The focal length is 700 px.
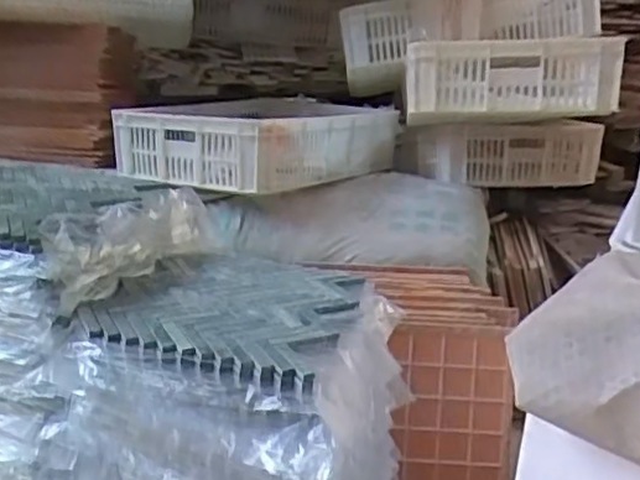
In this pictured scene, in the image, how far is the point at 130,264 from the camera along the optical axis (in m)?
0.761

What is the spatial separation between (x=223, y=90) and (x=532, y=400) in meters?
1.184

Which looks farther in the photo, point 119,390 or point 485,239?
point 485,239

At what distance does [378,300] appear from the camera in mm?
787

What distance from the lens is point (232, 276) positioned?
30.38 inches

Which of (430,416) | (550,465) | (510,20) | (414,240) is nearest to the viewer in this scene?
(550,465)

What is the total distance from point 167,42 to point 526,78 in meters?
0.693

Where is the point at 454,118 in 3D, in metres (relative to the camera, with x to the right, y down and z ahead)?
(0.257, -0.233, 1.345)

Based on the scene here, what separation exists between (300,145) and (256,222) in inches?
6.28

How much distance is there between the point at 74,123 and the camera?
4.046ft

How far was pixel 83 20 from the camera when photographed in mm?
1109

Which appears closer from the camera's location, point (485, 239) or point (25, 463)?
point (25, 463)

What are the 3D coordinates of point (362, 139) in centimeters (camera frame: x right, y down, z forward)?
(8.5, -20.4, 141.4)

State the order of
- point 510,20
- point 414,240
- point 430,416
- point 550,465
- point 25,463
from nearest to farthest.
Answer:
point 550,465 < point 25,463 < point 430,416 < point 414,240 < point 510,20

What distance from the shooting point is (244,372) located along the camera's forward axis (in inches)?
23.76

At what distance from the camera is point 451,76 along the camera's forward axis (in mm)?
1257

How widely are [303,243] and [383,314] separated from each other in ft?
1.359

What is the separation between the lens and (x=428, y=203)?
51.52 inches

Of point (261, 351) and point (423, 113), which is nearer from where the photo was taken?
point (261, 351)

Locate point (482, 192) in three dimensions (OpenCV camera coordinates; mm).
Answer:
(340, -100, 1484)

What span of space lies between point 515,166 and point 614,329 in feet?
3.554

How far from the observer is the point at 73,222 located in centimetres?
67.7

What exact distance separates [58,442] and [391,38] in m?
0.981
